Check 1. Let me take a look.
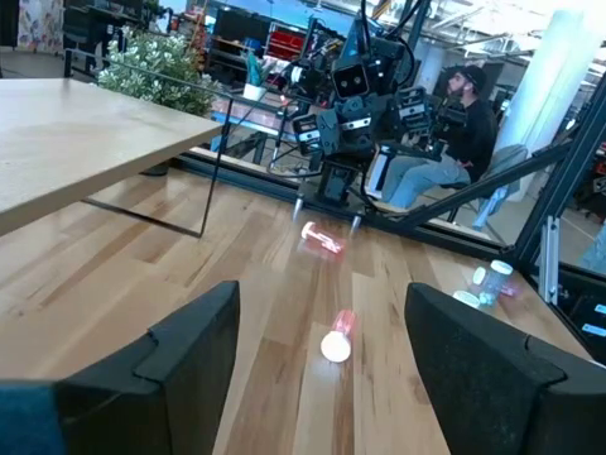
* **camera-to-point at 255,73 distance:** 196.8 cm
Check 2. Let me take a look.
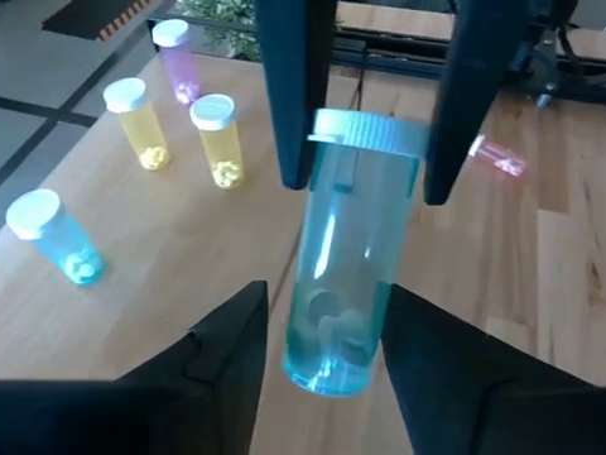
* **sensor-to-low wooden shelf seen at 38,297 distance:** 23.8 cm
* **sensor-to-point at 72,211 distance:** 27.6 cm
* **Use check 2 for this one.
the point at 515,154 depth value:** 47.6 cm
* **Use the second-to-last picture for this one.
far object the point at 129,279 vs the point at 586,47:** the point at 586,47
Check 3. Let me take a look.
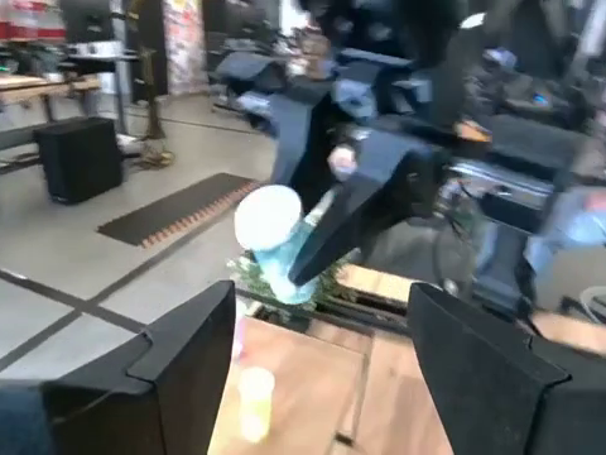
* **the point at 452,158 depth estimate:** 19.8 cm
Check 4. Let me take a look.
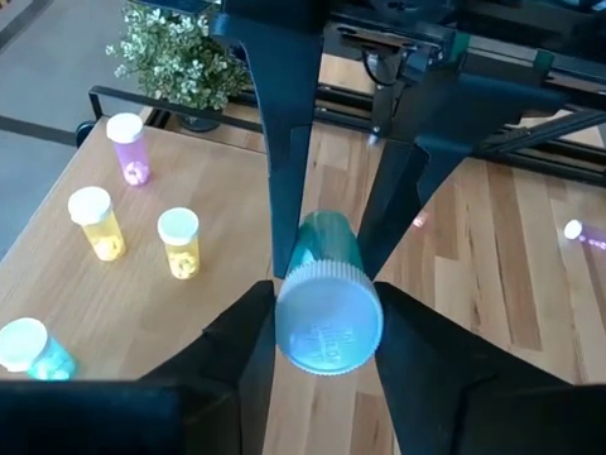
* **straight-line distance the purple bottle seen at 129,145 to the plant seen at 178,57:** 17.3 cm
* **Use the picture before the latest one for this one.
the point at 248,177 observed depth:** 384.2 cm
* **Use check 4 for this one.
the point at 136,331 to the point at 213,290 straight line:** 6.1 cm
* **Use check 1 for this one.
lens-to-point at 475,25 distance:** 371.8 cm
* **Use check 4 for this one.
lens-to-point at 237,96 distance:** 62.4 cm
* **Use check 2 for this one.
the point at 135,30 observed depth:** 228.4 cm
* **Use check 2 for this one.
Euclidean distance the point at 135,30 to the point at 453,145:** 264.4 cm
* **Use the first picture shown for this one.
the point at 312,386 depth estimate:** 33.3 cm
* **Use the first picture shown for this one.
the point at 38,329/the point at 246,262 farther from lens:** the point at 246,262
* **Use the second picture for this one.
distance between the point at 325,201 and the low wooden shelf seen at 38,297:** 22.5 cm
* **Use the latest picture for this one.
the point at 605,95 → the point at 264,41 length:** 10.3 cm
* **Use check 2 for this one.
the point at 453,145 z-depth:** 8.4 cm
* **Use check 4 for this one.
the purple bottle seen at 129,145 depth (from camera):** 31.6 cm
